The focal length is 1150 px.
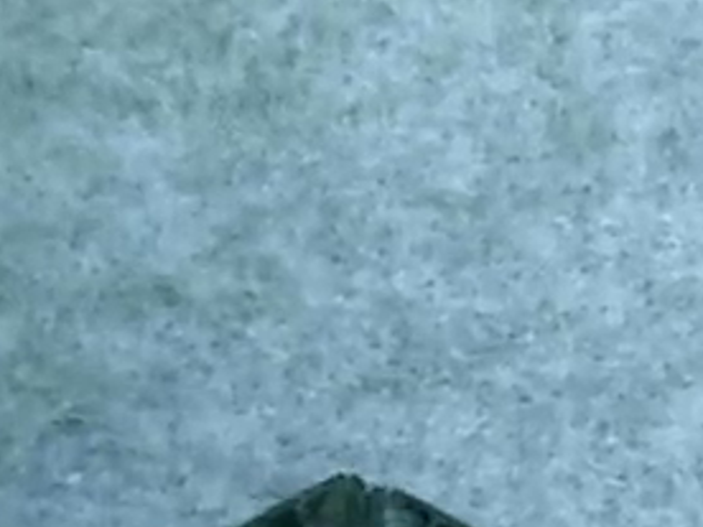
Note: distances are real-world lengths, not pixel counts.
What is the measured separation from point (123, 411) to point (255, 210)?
0.03 metres

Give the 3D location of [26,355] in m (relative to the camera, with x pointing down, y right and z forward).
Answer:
(0.011, -0.037, 0.136)

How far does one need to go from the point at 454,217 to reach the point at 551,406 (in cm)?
2.6

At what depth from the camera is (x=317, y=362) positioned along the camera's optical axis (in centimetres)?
13.6

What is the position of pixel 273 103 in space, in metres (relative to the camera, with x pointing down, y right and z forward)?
(-0.019, -0.009, 0.141)

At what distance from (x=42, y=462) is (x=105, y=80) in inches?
1.79

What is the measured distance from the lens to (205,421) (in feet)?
0.44

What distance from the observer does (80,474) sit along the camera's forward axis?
13.4 cm

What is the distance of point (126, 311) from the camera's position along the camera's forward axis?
0.14 m

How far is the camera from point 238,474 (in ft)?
0.44

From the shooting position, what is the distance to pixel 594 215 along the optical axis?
140 mm

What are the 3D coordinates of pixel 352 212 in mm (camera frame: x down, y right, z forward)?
(-6, 0, 139)

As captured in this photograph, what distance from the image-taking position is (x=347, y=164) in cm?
14.0

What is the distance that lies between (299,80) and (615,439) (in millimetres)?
58

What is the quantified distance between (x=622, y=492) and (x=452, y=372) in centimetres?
2.5

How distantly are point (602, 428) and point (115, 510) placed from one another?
0.06 metres

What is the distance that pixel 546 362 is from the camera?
5.40 inches

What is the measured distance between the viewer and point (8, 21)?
0.14 m
